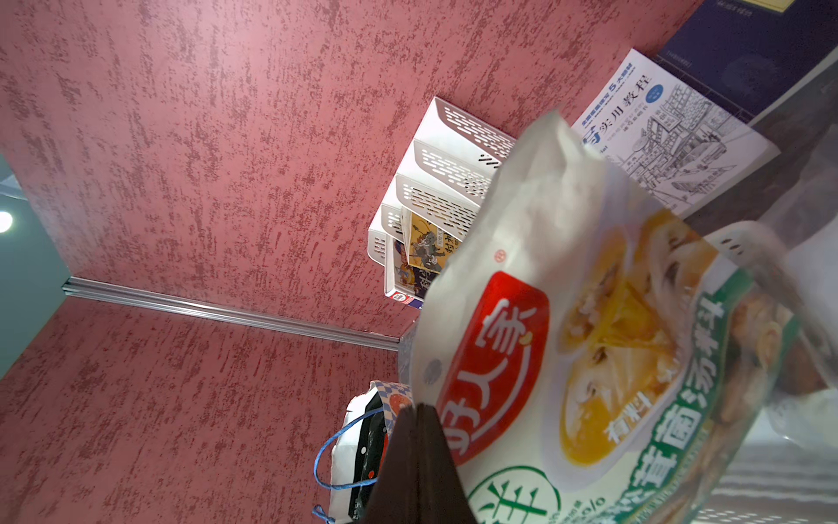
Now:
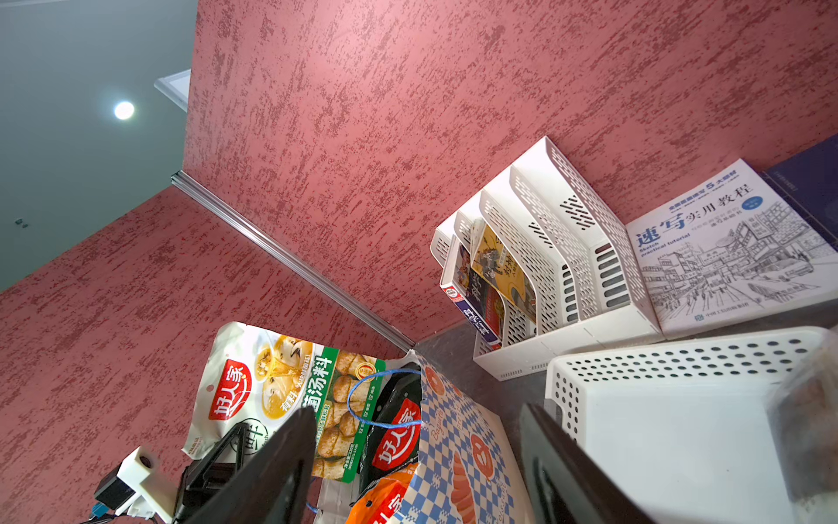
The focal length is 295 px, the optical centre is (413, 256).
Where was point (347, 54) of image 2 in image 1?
[180, 86]
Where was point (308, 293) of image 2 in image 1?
[271, 340]
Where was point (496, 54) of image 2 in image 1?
[345, 27]
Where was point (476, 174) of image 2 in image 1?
[384, 161]
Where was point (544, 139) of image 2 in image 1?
[434, 101]
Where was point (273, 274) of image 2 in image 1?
[226, 338]
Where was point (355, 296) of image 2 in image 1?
[322, 321]
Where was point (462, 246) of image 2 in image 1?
[397, 241]
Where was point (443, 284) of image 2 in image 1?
[388, 292]
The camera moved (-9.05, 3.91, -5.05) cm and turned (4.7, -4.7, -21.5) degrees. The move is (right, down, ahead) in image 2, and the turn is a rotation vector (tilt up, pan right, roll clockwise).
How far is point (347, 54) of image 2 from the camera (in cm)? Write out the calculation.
Match in image 1: (180, 86)
Lens distortion: small, but non-square pixels can throw off triangulation
Estimated depth: about 55.3 cm
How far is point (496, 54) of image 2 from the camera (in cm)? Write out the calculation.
Match in image 1: (345, 27)
Lens distortion: small, but non-square pixels can throw off triangulation
Estimated depth: about 49.5 cm
